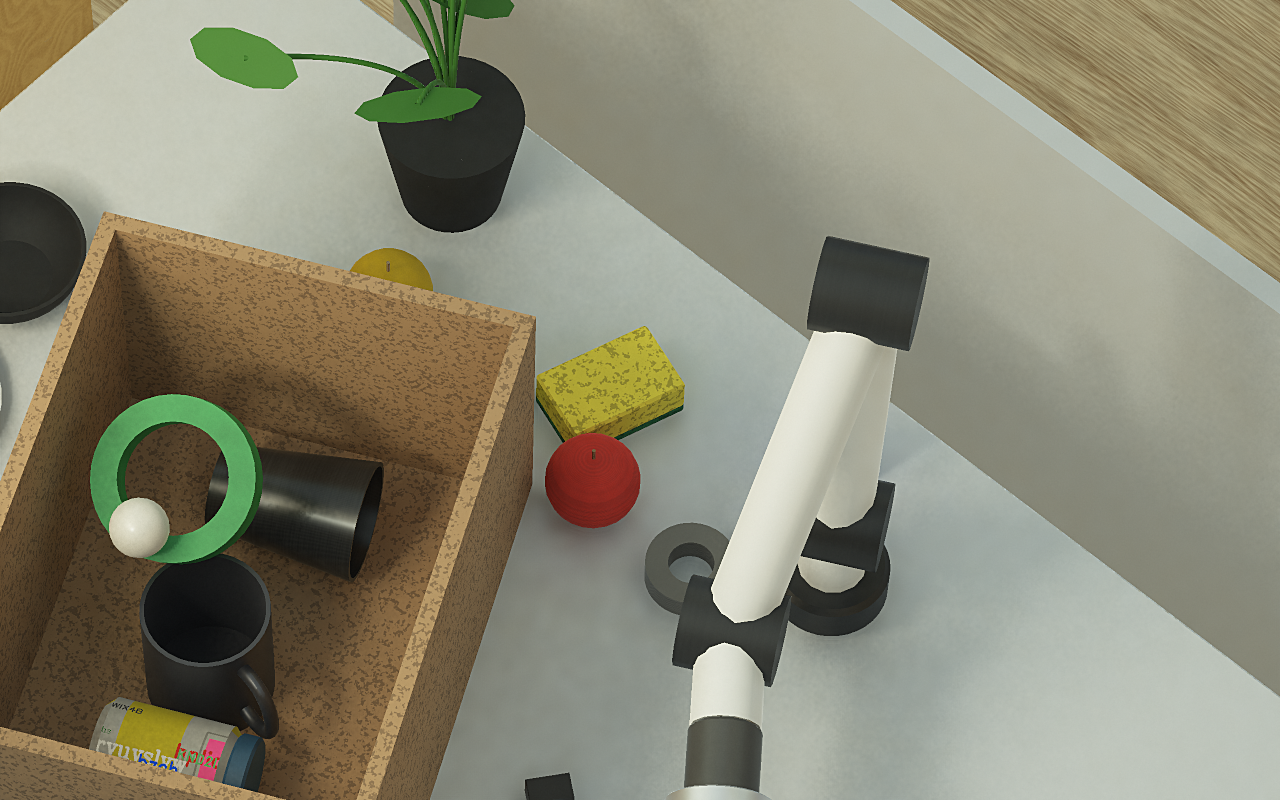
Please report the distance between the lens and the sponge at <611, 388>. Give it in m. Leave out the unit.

3.86

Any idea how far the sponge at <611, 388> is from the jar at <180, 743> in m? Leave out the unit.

0.42

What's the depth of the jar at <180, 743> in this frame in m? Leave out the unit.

3.66

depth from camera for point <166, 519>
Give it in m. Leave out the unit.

3.65

